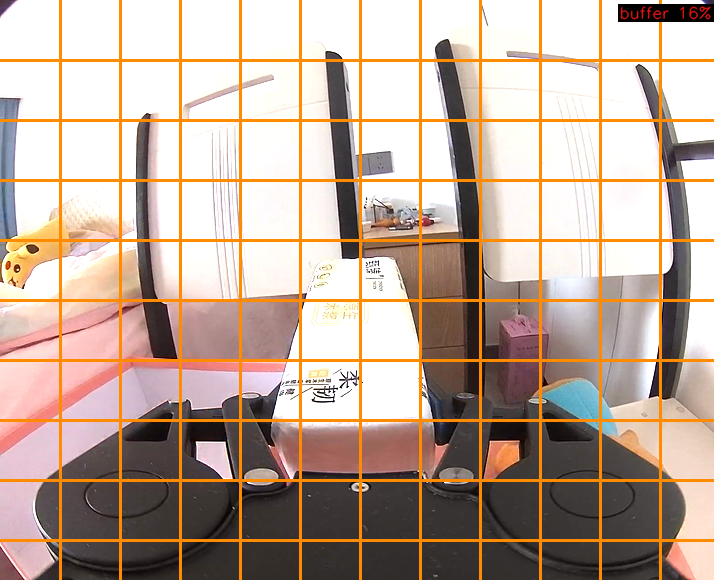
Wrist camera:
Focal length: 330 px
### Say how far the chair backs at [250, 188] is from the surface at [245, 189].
0.008 m.

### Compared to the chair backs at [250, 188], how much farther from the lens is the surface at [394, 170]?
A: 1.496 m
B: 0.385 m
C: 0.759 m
C: 0.759 m

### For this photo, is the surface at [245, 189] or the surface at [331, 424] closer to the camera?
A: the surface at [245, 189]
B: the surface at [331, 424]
B: the surface at [331, 424]

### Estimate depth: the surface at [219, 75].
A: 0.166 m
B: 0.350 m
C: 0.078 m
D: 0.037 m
B: 0.350 m

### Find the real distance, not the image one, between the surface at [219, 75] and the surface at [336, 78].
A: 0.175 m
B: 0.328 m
A: 0.175 m

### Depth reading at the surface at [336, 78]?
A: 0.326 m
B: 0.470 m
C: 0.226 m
A: 0.326 m

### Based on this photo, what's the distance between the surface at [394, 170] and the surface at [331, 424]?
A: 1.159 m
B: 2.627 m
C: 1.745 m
A: 1.159 m

